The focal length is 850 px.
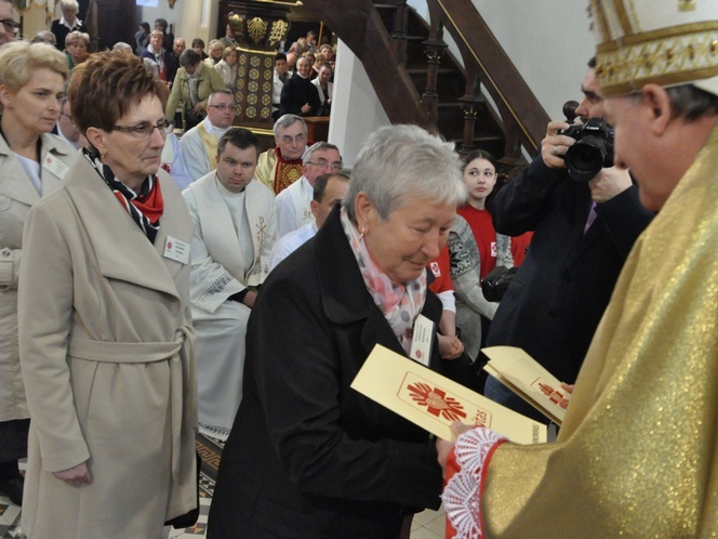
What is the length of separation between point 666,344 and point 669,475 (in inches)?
6.8

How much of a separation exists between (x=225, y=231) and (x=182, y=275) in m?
2.38

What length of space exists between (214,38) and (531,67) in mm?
14782

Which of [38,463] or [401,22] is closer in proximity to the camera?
[38,463]

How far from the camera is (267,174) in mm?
6719

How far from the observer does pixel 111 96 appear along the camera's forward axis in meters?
2.48

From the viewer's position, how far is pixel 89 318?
2379mm

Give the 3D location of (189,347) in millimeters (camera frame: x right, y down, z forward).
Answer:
(-514, 238, 2601)

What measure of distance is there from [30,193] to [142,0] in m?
21.6

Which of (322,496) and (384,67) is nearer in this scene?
(322,496)

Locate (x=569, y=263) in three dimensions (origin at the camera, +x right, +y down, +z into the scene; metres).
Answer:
(0.68, -0.02, 2.72)

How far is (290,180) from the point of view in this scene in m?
6.63

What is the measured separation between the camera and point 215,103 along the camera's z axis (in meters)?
7.03

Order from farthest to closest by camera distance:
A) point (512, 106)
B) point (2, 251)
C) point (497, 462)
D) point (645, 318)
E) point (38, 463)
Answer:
point (512, 106), point (2, 251), point (38, 463), point (497, 462), point (645, 318)

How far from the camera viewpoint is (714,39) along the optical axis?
4.19 feet

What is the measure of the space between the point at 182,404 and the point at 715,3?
188 centimetres

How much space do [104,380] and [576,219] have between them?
1.55 meters

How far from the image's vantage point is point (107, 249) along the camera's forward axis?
2.35 metres

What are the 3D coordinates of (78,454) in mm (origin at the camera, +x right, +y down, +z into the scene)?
(-768, 505, 2348)

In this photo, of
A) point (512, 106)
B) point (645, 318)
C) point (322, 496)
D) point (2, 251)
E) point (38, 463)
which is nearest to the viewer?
point (645, 318)

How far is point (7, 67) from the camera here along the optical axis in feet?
10.3

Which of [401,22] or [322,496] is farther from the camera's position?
[401,22]

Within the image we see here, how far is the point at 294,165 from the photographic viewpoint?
6625 millimetres
